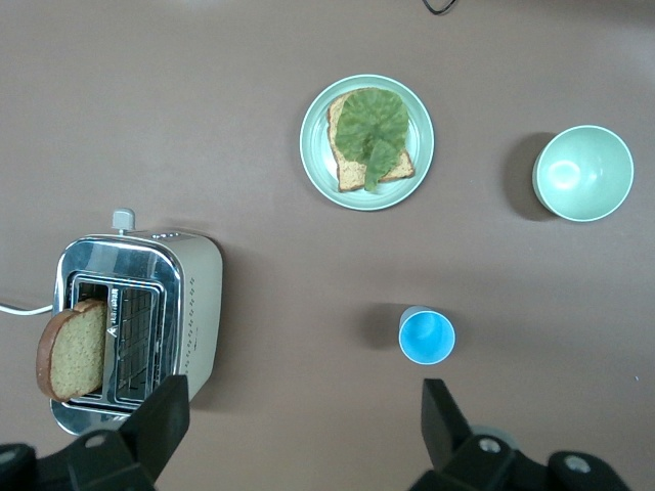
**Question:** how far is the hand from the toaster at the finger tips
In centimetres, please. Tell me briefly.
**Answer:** My estimate: 35.0 cm.

